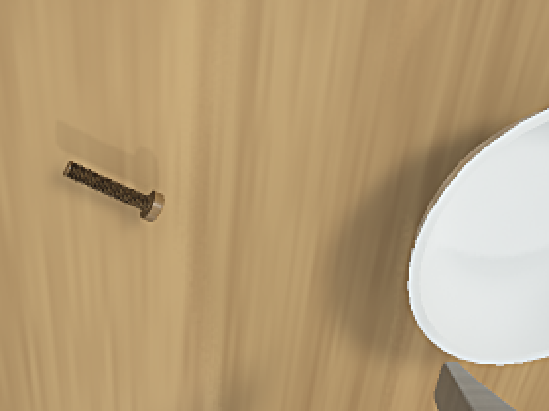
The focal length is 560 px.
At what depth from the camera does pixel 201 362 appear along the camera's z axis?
6.76 inches

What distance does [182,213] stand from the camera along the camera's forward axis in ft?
0.469

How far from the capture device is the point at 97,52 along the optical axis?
0.381 feet

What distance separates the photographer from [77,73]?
0.117 meters

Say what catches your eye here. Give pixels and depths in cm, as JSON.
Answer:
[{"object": "bolt", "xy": [119, 189], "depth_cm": 12.9}]

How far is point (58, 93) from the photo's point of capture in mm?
118
